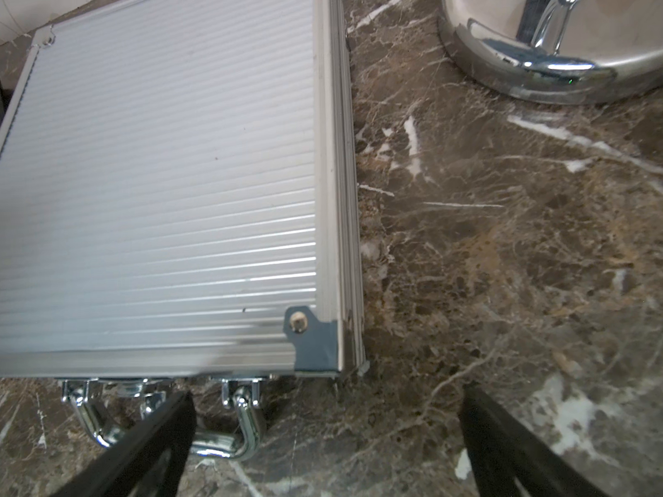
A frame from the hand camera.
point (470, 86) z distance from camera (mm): 172
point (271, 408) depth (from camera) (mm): 146
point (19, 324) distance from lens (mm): 118
